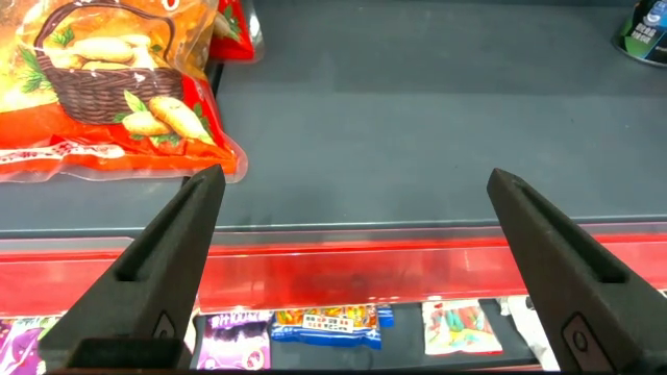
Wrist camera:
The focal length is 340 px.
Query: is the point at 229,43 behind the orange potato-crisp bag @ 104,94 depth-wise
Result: Yes
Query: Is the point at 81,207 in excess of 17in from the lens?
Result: No
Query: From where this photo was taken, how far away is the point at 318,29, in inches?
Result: Roughly 12.7in
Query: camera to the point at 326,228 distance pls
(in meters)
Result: Roughly 0.184m
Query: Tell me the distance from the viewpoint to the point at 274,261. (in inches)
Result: Roughly 7.0in
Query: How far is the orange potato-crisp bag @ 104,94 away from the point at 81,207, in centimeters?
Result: Roughly 6.2cm
